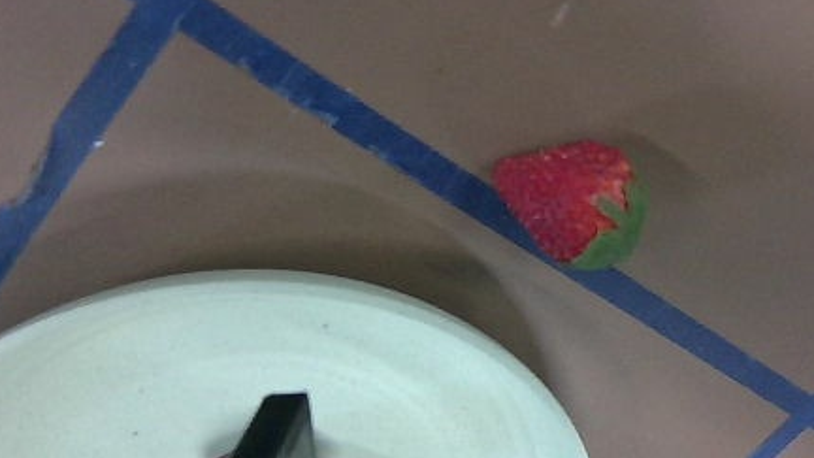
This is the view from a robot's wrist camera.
### How much reach is still needed along the approach axis to get level with the plate located at [87, 419] in meters? Answer in JSON.
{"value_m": 0.059}

### Identify whether the plate located at [87, 419] is left or right of the gripper in the image. Answer in JSON.
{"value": "left"}

### How far is the fingertip position from the strawberry located at [571, 193] in meters? Answer in JSON.
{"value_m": 0.059}

